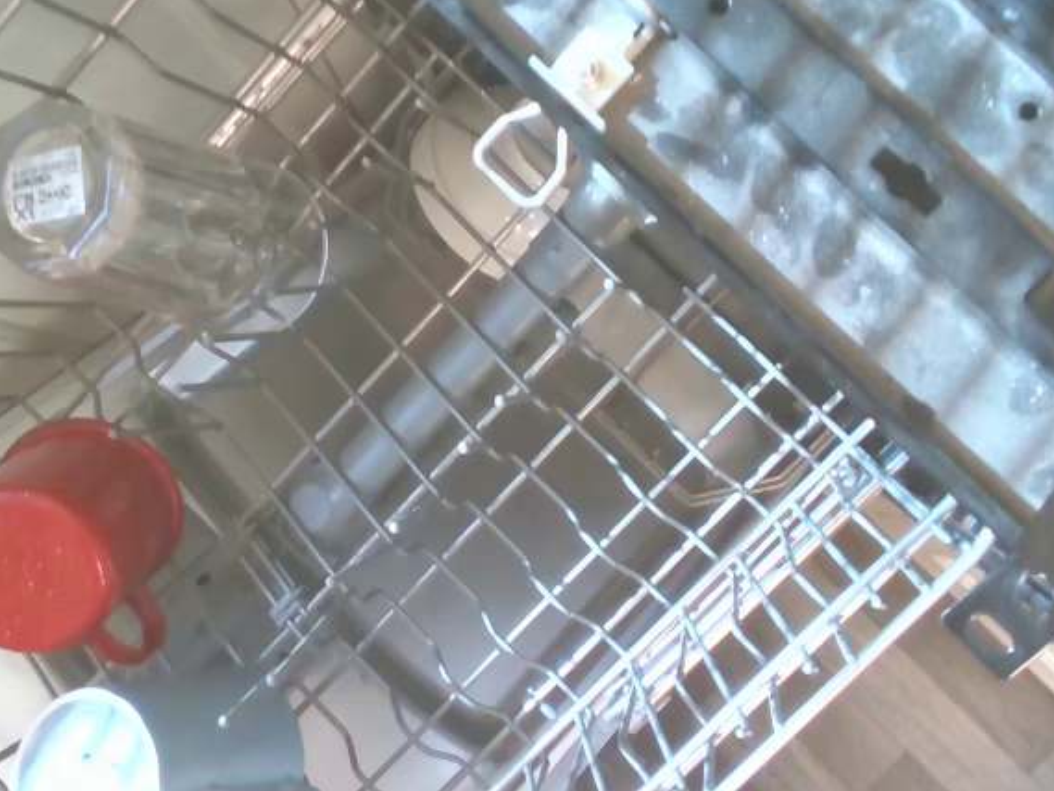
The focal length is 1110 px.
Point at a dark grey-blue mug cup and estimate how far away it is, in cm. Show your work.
Position in the image: (147, 760)
Edge pixels: (23, 744), (302, 744)
Apparent size = 302 - 23 = 279 px
True size ≈ 11.0 cm
Distance from the camera = focal length · true size / apparent size = 1110 · 11.0 / 279 = 43.8 cm
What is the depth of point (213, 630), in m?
0.543
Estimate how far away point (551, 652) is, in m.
0.539
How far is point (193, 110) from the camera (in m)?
0.526
